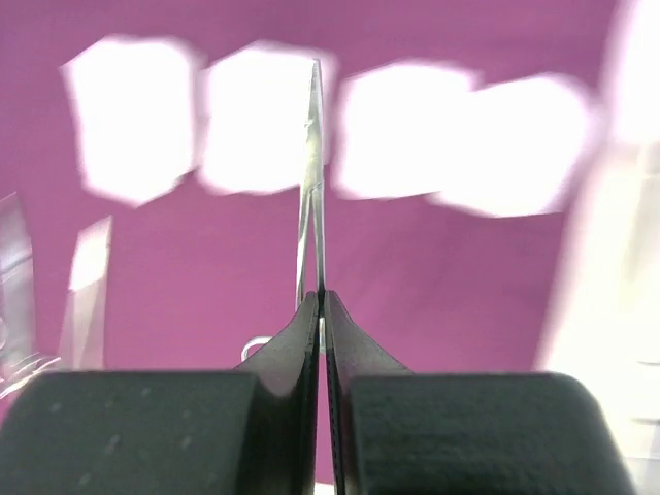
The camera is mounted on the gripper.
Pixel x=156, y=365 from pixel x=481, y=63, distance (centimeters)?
27.9 centimeters.

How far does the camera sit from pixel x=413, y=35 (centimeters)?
22.5 centimeters.

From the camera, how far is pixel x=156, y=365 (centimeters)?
27.0 centimeters.

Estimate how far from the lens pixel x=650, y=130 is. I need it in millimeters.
232 millimeters.

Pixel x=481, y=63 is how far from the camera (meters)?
0.226 meters.

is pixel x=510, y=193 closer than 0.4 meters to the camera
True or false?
True.

